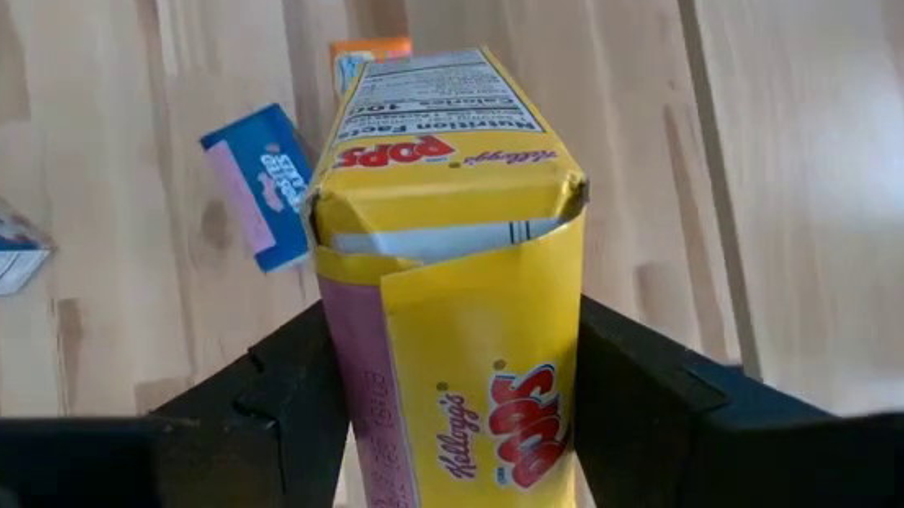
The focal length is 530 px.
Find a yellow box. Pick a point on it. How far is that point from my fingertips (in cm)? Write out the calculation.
Where the fingertips would meet: pixel (458, 304), depth: about 10.9 cm
Yellow box: pixel (447, 206), depth: about 6.8 cm
Ahead = object depth - fingertip depth = 6.8 - 10.9 = -4.1 cm
Right of the fingertips: about -0.5 cm
Down from the fingertips: about -2.0 cm
Total distance = sqrt(ahead^2 + right^2 + down^2) = sqrt((-4.1)^2 + (-0.5)^2 + (-2.0)^2) = 4.6 cm
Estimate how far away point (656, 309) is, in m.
0.382
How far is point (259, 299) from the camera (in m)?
0.367
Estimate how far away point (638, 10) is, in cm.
39.6
